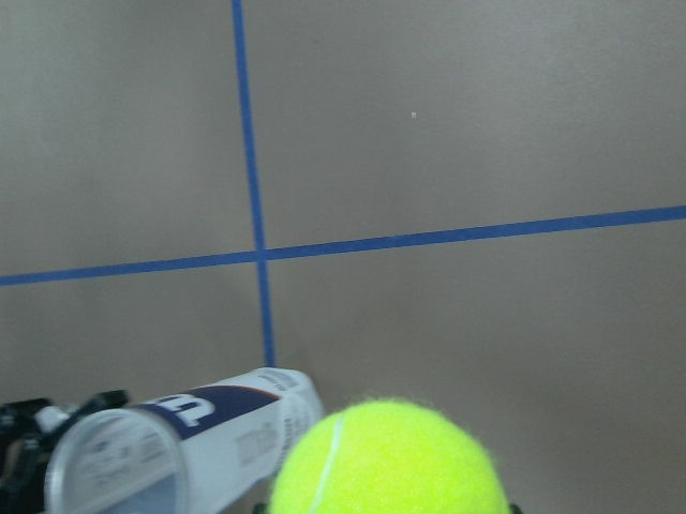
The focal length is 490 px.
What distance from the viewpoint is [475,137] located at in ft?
1.319

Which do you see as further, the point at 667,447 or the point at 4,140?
the point at 4,140

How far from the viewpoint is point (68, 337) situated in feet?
1.766

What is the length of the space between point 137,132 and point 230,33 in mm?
138

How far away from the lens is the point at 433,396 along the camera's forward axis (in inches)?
16.34

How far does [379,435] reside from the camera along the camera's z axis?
0.132 m

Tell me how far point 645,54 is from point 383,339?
29.7 centimetres

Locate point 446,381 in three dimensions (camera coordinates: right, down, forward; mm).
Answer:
(86, 106, 413)

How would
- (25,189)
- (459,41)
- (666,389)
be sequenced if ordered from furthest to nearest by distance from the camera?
(25,189), (459,41), (666,389)

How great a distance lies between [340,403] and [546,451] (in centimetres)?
17.2

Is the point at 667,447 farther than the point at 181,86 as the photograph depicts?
No

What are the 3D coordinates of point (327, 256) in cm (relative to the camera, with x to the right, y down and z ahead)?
(-1.4, 0.1, 44.6)

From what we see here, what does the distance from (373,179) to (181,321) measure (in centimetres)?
24.0

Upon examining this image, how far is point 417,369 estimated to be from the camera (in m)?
0.421

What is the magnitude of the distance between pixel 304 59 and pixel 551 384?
34.7 centimetres

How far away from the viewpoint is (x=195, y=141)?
0.484 metres

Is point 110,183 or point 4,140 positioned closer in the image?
point 110,183

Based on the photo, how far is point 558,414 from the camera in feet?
1.268

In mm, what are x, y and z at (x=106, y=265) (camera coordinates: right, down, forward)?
(-249, 10, 520)

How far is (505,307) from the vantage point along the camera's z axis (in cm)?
39.9

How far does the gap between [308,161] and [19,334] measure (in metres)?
0.393

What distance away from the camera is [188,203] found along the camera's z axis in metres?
0.489

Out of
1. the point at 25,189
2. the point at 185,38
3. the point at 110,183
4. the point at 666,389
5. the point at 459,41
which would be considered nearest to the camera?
the point at 666,389
